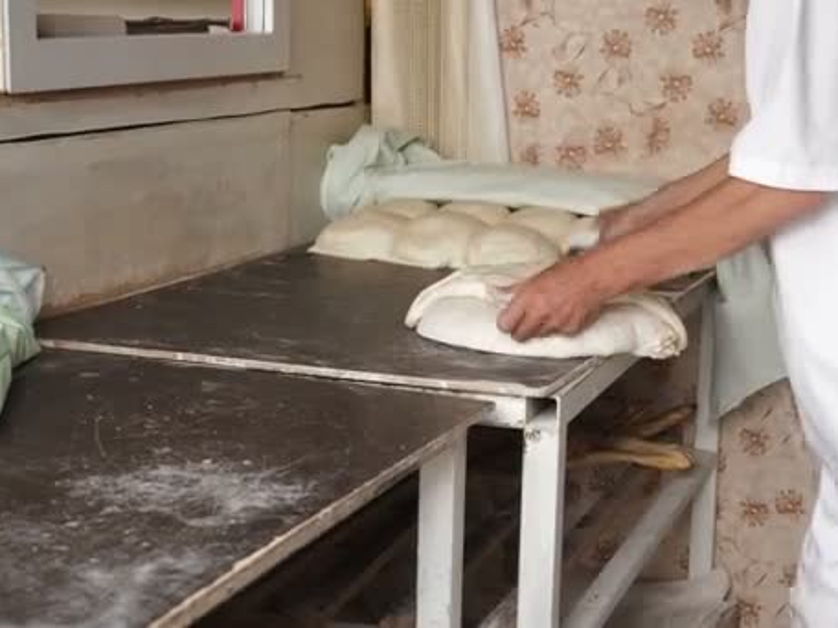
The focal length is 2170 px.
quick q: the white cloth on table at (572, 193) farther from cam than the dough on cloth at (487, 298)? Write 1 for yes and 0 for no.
1
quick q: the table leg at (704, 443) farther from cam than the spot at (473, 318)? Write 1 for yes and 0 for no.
1
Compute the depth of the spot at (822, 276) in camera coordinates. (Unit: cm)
295.3cm
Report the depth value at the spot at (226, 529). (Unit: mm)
2304mm
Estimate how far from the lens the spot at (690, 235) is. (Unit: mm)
2883mm
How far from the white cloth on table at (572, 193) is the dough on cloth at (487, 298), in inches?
29.4in
